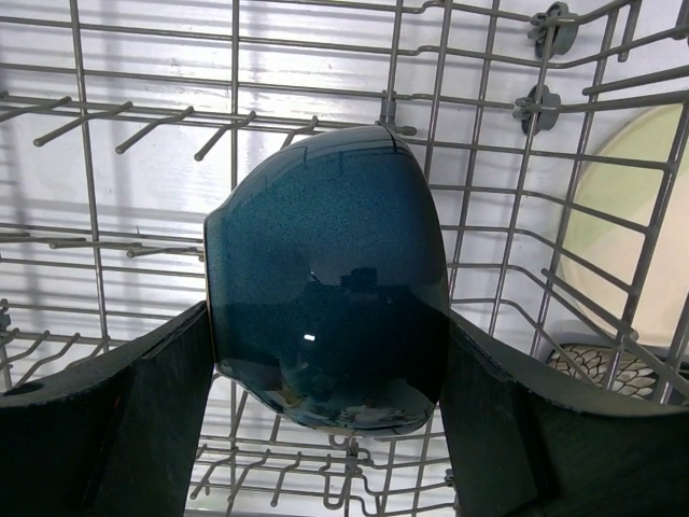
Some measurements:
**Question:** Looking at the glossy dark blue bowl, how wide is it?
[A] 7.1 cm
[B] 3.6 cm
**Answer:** A

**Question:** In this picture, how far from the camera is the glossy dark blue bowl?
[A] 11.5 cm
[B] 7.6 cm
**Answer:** A

